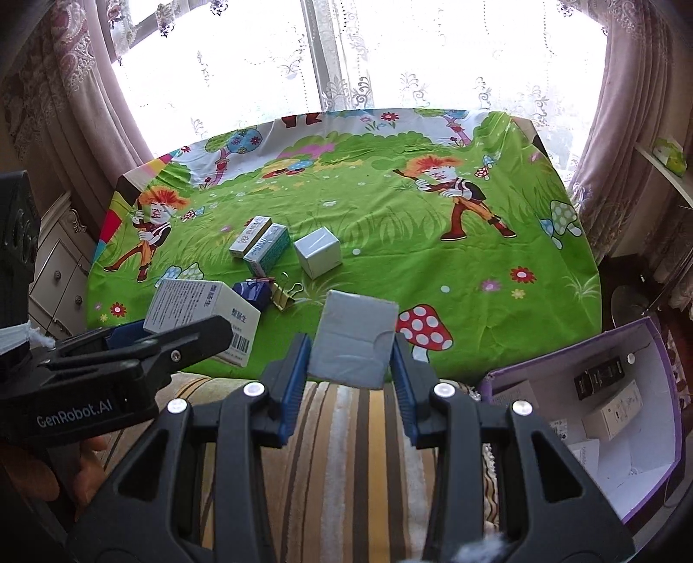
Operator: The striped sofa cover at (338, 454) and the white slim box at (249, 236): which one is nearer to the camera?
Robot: striped sofa cover
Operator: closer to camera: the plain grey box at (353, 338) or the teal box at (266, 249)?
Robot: plain grey box
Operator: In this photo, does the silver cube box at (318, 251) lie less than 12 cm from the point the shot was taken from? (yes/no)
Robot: No
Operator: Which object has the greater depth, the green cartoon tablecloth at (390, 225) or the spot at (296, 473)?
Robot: green cartoon tablecloth at (390, 225)
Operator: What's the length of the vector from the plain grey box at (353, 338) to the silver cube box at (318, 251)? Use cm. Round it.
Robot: 19
